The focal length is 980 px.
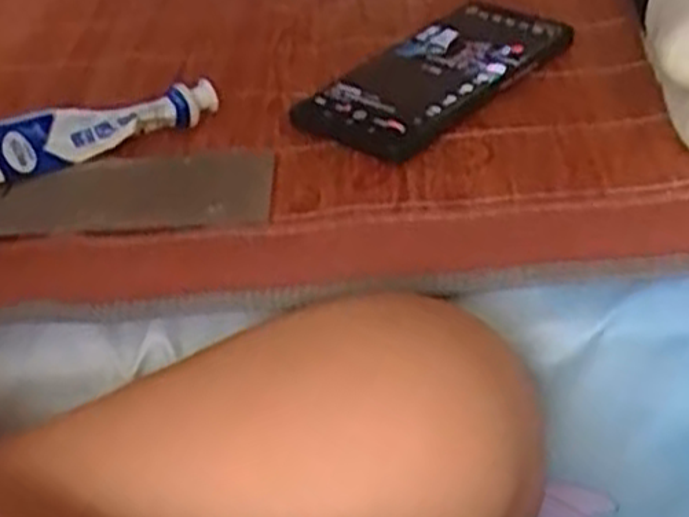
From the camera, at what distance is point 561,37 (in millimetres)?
555

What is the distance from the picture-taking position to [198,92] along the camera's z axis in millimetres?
527

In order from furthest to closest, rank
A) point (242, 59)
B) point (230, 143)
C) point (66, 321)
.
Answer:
1. point (242, 59)
2. point (230, 143)
3. point (66, 321)

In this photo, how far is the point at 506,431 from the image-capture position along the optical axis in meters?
0.307

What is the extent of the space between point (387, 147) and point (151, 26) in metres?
0.239

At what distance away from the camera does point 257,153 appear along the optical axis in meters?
0.510

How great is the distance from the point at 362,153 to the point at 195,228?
94 millimetres

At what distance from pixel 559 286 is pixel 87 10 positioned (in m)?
0.453

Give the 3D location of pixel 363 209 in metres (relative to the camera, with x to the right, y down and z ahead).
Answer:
(0.009, -0.022, 0.450)

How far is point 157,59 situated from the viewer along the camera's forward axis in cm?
61.2

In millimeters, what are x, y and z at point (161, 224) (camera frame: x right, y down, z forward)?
(-87, -16, 468)

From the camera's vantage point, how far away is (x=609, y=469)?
462 millimetres

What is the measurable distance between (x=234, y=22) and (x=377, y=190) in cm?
23.8

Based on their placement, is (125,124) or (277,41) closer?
(125,124)

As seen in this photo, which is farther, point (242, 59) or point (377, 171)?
point (242, 59)

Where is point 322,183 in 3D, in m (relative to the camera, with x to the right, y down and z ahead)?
(-0.011, -0.037, 0.482)

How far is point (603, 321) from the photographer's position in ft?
1.311

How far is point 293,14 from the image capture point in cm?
64.4

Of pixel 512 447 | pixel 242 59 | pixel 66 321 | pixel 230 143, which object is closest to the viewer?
pixel 512 447

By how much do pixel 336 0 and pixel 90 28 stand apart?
0.562 feet

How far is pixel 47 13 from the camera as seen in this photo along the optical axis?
2.332ft

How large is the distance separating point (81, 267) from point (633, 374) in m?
0.251
